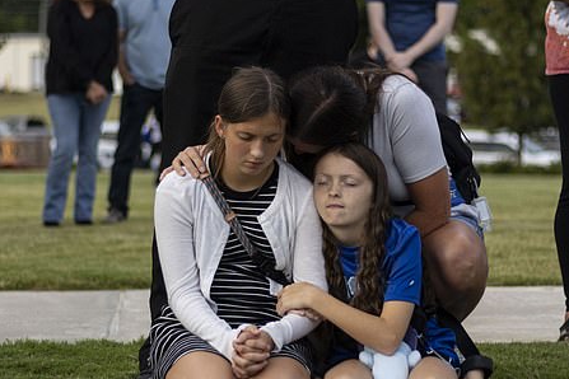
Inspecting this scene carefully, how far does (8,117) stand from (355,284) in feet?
180

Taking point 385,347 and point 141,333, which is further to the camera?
point 141,333

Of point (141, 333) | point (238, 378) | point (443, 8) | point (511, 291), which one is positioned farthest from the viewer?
point (443, 8)

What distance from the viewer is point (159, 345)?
4492 millimetres

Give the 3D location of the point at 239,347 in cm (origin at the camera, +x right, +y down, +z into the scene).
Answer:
(-13, 47, 422)

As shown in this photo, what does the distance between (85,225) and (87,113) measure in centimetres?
88

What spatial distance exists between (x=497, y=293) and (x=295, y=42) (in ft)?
9.28

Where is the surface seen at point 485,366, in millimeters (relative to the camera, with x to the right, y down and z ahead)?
(626, 553, 4427)

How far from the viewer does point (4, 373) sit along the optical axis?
4889 millimetres

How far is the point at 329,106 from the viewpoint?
4.29 meters

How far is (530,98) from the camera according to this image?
37264 mm

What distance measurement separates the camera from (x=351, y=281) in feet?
14.5

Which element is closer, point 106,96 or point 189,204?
point 189,204

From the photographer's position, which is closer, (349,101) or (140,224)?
(349,101)

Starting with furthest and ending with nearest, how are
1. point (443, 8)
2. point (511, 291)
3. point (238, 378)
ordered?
point (443, 8) → point (511, 291) → point (238, 378)

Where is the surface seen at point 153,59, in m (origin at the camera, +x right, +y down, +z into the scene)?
(-1.06, -1.05, 11.49)

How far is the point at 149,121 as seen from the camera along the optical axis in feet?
109

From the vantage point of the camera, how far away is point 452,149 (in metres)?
4.82

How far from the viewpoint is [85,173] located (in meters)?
11.1

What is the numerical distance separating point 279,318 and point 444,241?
591 mm

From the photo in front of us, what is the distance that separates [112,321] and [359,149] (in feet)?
7.25

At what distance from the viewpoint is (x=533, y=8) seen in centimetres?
3725

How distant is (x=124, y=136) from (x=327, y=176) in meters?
7.34
